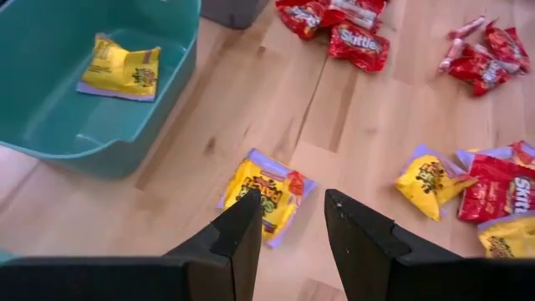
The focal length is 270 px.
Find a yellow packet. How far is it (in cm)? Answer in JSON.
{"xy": [121, 68], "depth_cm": 27.5}
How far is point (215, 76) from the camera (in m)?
0.318
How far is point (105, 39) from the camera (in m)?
0.283
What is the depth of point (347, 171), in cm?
28.5
